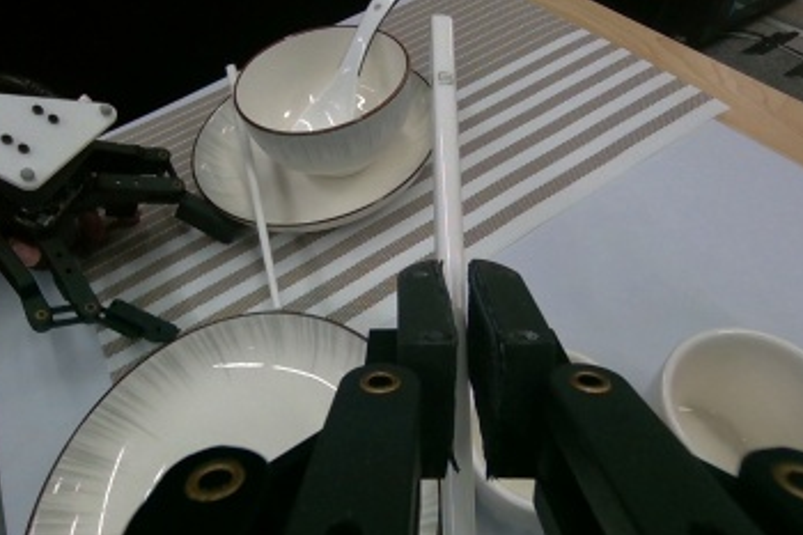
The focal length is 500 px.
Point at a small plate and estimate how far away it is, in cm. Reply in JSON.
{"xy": [235, 386], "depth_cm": 26.4}
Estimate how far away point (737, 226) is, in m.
0.302
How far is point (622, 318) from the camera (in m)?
0.277
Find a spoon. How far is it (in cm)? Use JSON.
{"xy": [331, 109], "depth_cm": 35.0}
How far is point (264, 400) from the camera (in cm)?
26.1
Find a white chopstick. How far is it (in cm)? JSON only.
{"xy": [248, 159], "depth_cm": 33.5}
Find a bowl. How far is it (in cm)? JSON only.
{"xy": [751, 396], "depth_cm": 20.9}
